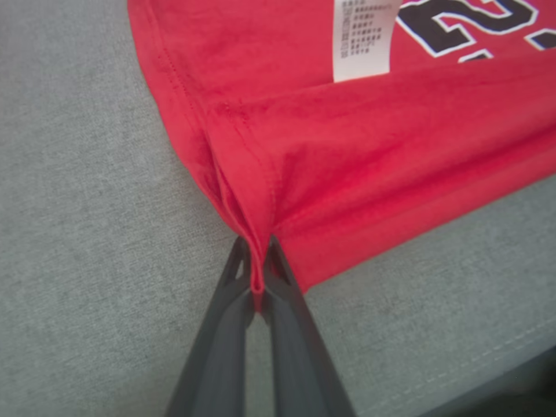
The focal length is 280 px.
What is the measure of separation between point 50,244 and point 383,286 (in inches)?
6.23

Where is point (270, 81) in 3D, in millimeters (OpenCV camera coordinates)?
(-4, -65, 149)

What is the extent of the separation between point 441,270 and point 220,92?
136 mm

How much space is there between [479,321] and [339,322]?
0.198 ft

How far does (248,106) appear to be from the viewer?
0.136 m

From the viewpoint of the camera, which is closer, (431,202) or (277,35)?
(431,202)

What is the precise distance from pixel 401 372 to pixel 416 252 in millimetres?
52

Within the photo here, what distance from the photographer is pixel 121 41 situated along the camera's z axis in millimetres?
168

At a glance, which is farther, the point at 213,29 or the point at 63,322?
the point at 213,29

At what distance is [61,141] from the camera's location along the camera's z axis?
0.474ft

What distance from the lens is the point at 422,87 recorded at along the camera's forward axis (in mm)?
141

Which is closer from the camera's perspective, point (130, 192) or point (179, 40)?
point (130, 192)

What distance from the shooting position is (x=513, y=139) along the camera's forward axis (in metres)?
0.135

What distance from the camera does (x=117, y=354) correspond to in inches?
4.66

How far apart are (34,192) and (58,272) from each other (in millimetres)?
45

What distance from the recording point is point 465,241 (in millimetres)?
135

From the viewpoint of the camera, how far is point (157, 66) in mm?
156

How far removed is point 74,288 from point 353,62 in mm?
165

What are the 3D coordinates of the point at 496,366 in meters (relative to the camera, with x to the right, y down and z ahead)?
(0.092, 0.066, 0.117)

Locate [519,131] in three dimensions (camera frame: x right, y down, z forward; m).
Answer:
(0.111, -0.036, 0.135)

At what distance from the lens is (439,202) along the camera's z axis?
0.132 meters
